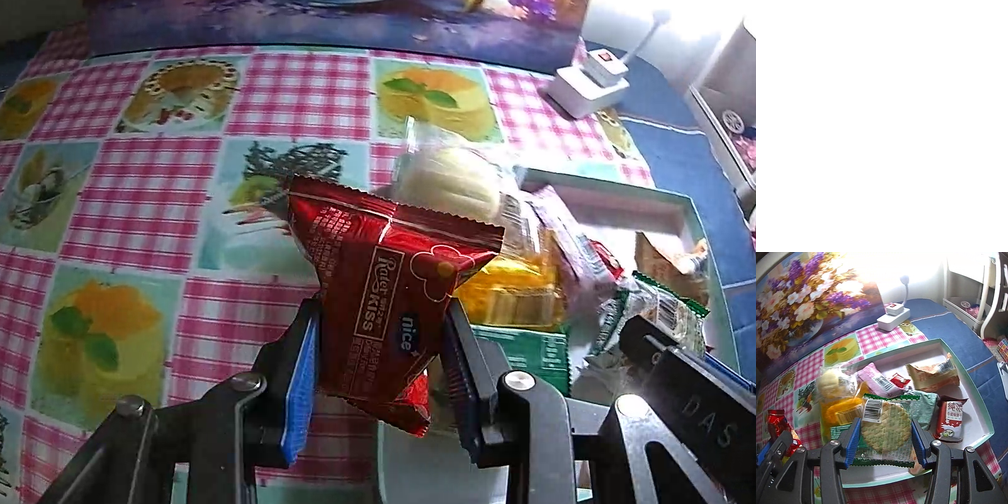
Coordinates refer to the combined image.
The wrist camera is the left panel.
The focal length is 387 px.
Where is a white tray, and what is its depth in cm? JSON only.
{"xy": [442, 490], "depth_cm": 17.6}
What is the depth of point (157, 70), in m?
0.35
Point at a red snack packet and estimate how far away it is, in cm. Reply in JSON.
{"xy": [385, 282], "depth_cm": 11.5}
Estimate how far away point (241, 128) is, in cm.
31.0
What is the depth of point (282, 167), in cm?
29.3
